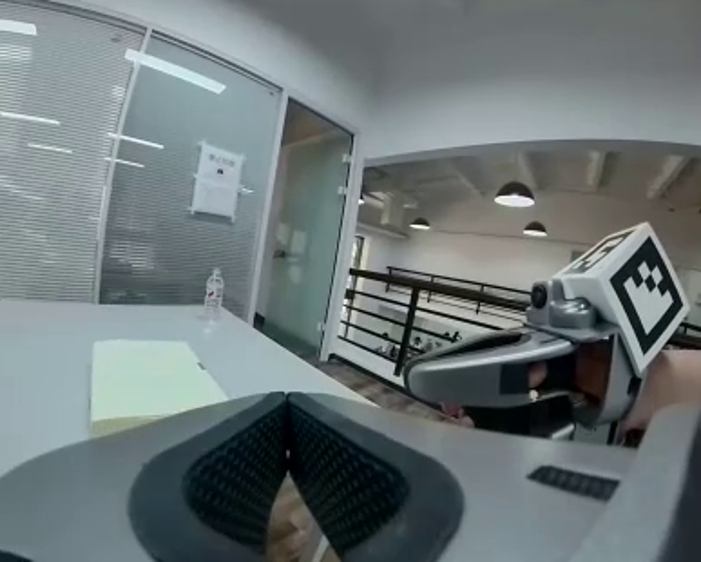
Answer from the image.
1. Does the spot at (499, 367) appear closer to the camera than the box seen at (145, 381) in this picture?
Yes.
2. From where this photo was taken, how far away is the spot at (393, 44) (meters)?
2.43 meters.
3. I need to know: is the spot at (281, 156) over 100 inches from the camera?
No.
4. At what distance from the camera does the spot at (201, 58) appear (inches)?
50 inches.
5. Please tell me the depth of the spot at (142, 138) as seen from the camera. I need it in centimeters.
114 centimeters.
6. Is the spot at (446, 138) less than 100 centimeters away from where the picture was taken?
No.
